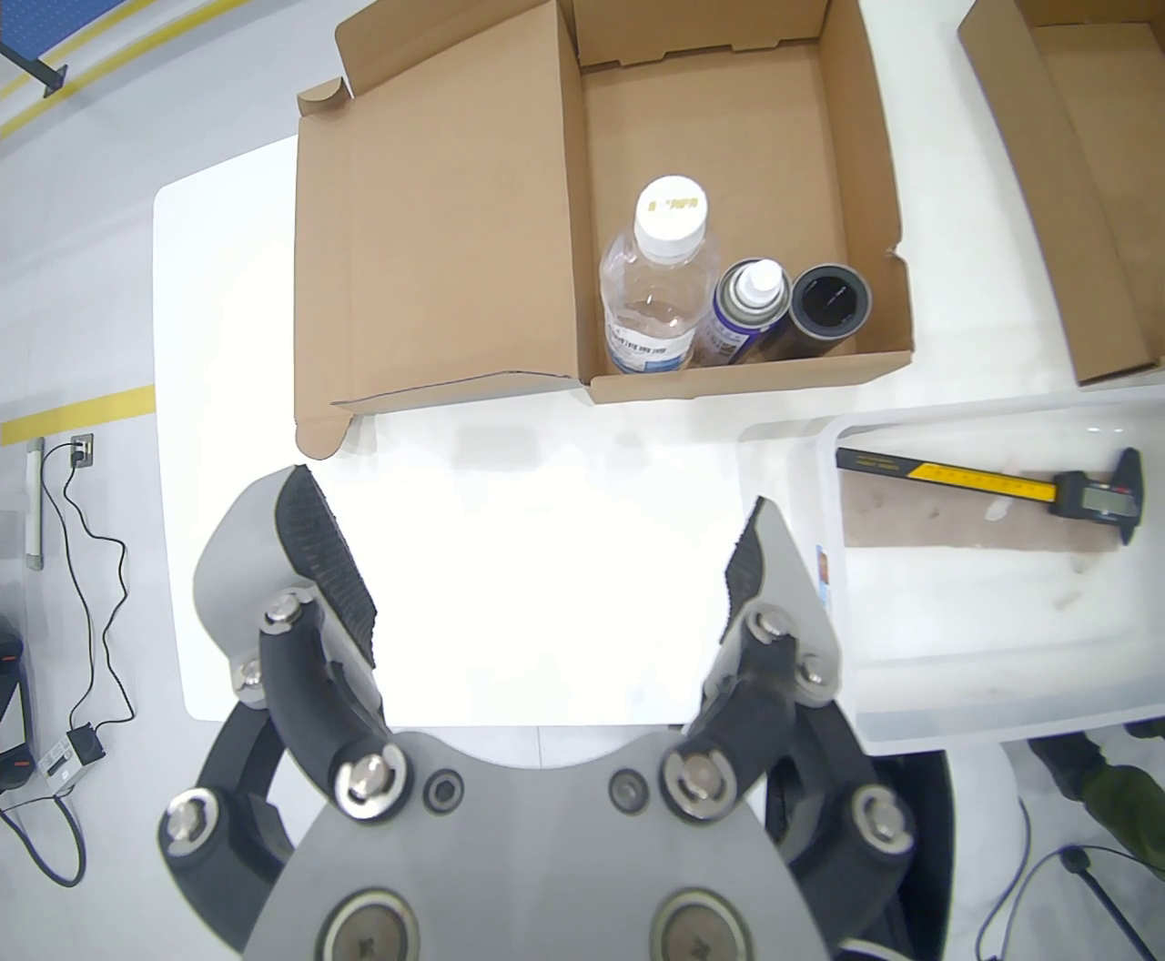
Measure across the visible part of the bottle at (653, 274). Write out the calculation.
True span ≈ 6.3 cm
Opposite edges: (600, 274), (717, 274)
Span in the image = 717 − 600 = 117 px
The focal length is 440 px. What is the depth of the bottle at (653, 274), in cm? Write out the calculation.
Depth = focal length × true span / span in the image = 440 × 6.3 / 117 = 23.7 cm
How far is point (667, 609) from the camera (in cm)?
35.7
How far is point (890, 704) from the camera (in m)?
0.32
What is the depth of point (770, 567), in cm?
9.8
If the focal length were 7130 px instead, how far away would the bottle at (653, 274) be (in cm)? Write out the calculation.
Depth = focal length × true span / span in the image = 7130 × 6.3 / 117 = 383.9 cm
